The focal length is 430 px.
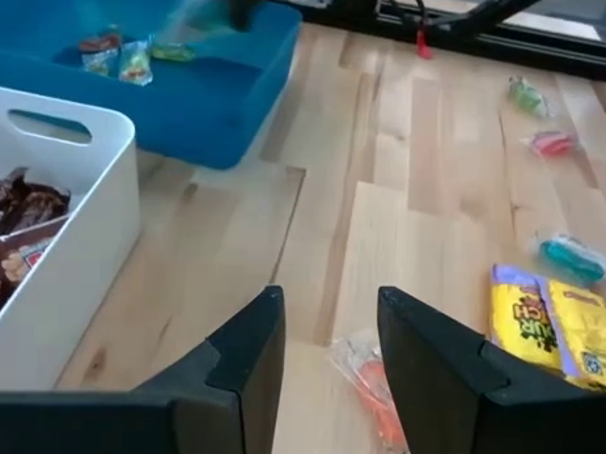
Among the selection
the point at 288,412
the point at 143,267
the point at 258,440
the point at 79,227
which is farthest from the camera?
the point at 143,267

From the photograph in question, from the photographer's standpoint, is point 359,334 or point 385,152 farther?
point 385,152

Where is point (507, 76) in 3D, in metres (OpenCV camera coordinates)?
(0.247, -0.182, 0.517)

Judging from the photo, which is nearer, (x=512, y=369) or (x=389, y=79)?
(x=512, y=369)

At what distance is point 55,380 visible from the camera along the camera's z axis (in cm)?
22.4

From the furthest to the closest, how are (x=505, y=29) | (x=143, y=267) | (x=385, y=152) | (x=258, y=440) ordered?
(x=505, y=29) → (x=385, y=152) → (x=143, y=267) → (x=258, y=440)

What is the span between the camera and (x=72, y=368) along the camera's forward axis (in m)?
0.231

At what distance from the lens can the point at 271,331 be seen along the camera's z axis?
0.080 meters

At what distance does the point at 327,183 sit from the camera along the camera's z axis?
13.94 inches

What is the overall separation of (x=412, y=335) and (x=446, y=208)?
290mm

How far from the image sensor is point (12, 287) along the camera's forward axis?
23.0 cm

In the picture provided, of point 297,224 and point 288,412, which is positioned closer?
point 288,412

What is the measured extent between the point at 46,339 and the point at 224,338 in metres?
0.174

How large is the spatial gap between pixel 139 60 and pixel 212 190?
0.179 meters

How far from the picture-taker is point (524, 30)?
22.01 inches

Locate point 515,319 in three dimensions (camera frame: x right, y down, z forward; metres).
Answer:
(0.136, 0.060, 0.273)

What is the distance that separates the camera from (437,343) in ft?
0.243

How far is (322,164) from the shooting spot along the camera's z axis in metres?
0.370

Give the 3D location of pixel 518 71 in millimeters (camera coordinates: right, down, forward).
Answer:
(268, -194, 530)

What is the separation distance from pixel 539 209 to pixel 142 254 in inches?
12.74

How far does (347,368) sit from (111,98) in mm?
257

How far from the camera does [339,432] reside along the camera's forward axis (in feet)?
0.746

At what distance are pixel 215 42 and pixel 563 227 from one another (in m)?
0.381
